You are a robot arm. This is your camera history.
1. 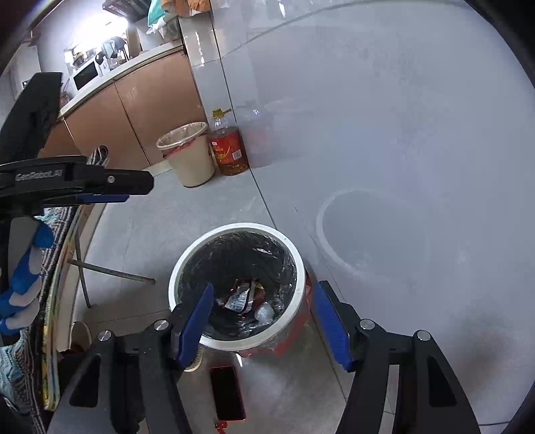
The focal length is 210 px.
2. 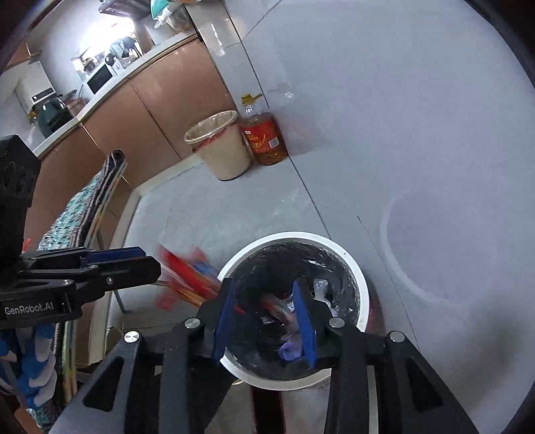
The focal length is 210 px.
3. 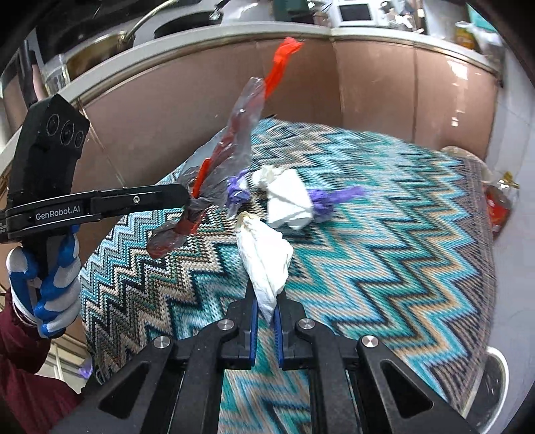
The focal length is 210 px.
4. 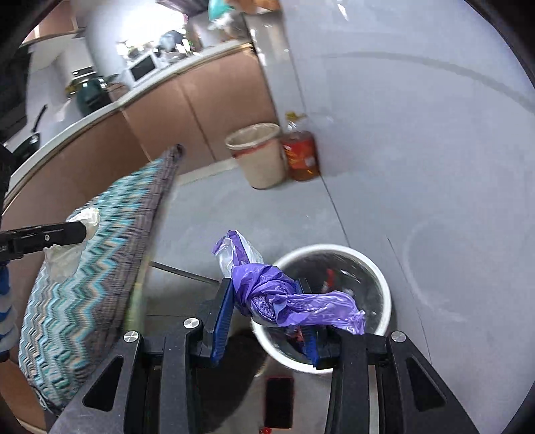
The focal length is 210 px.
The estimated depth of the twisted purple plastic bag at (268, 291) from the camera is 10.6 cm.
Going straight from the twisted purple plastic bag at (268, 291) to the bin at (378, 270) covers 31.1 cm.
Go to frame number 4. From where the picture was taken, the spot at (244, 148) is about 86.4 cm away.
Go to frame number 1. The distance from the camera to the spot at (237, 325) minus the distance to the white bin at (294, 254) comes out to 8.1 cm.
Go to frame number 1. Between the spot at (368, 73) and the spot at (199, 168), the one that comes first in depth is the spot at (368, 73).
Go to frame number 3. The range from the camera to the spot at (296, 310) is 8.9 cm.
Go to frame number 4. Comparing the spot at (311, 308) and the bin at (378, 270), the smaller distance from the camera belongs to the spot at (311, 308).
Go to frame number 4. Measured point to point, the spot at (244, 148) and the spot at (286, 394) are 93.2 cm apart.
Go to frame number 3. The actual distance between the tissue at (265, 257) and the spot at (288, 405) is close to 11.9 cm.
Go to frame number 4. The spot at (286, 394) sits 41.5 cm from the camera.
